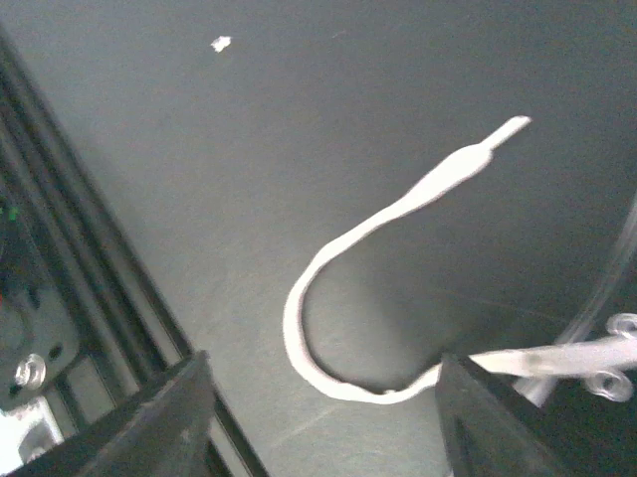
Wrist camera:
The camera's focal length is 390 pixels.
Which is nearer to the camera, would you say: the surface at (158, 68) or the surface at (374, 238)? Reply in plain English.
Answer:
The nearer one is the surface at (374, 238).
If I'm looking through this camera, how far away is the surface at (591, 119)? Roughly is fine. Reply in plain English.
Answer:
That's 15 cm.
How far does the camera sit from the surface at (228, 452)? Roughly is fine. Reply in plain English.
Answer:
Approximately 18 cm.
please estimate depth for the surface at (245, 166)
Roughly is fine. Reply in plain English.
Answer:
Somewhere near 20 cm.
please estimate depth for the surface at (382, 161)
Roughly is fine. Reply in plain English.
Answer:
Somewhere near 17 cm.
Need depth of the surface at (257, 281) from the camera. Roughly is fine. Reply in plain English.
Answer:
Looks like 19 cm.
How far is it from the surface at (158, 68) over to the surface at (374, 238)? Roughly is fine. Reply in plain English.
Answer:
It comes to 16 cm.
